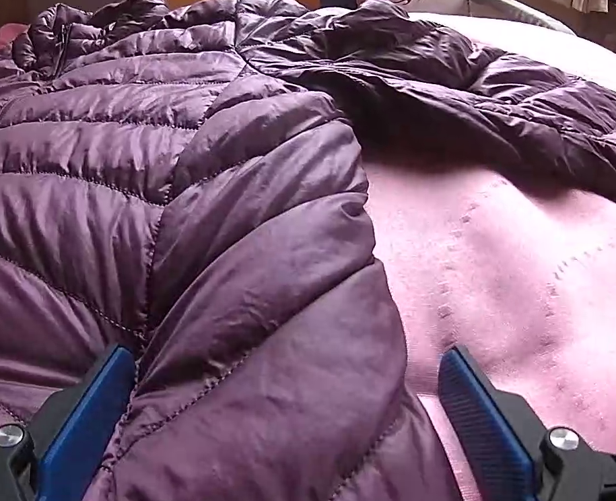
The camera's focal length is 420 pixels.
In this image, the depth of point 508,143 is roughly 178 millimeters.
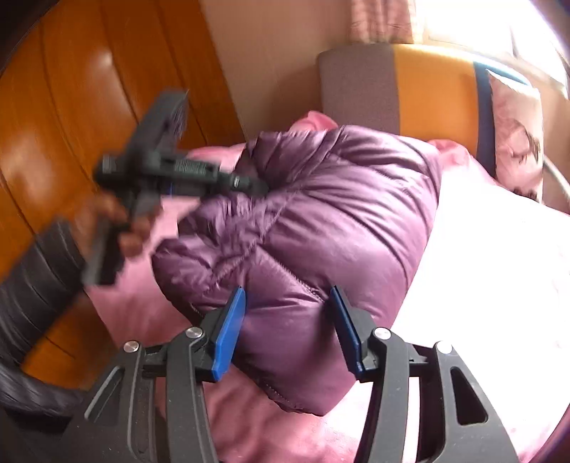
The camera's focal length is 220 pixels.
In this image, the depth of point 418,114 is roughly 650 millimeters.
